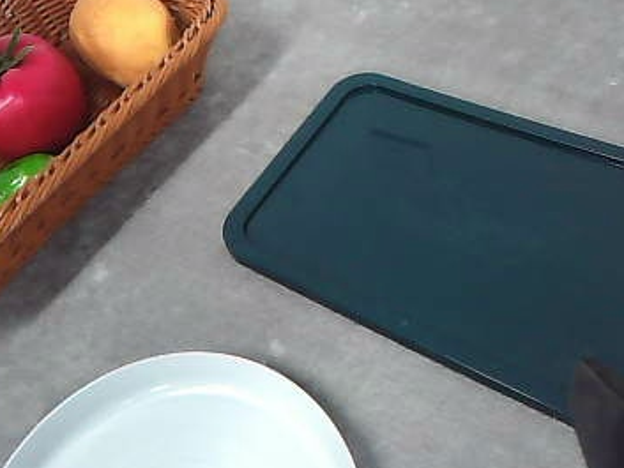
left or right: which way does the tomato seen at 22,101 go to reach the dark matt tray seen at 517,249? right
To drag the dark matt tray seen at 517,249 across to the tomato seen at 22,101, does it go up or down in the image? up
